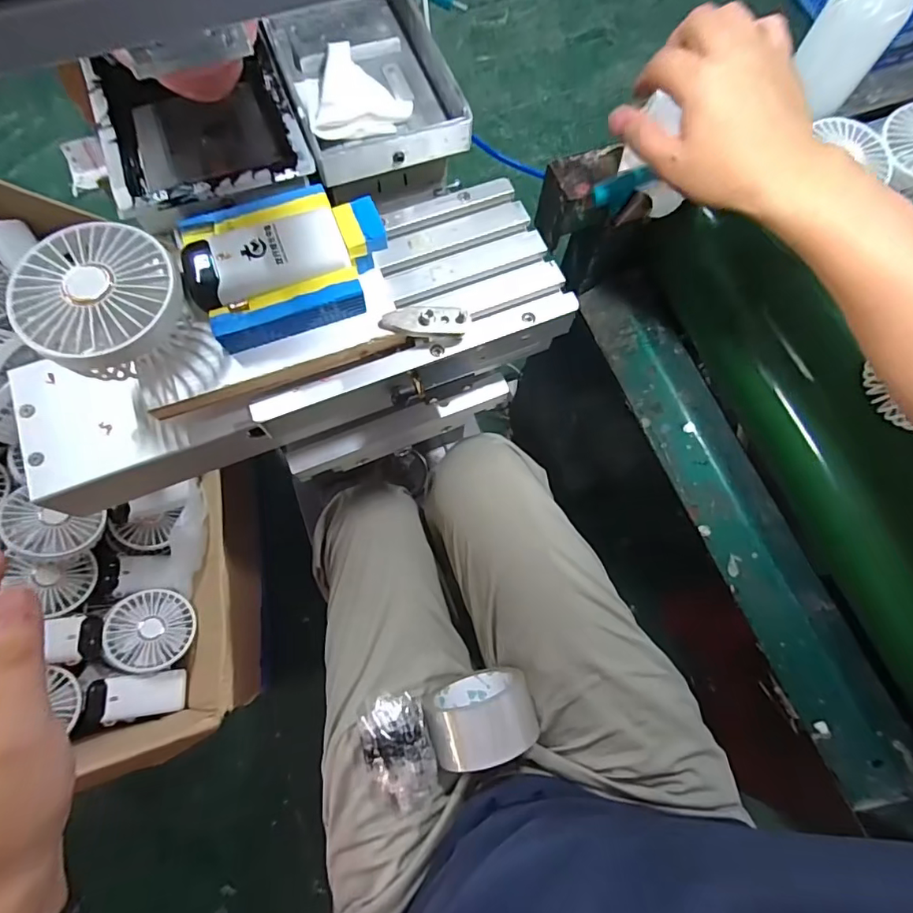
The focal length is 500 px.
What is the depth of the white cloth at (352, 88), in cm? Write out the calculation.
Edge pixels: (327, 44), (408, 119)
Physical size ≈ 7.9 cm
Apparent size = √((408 - 327)² + (119 - 44)²) = 110 px
Distance = focal length × physical size / apparent size = 500 × 7.9 / 110 = 35.9 cm
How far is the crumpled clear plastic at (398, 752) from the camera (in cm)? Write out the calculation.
Edge pixels: (382, 696), (413, 812)
Physical size ≈ 10.3 cm
Apparent size = √((413 - 382)² + (812 - 696)²) = 120 px
Distance = focal length × physical size / apparent size = 500 × 10.3 / 120 = 42.9 cm
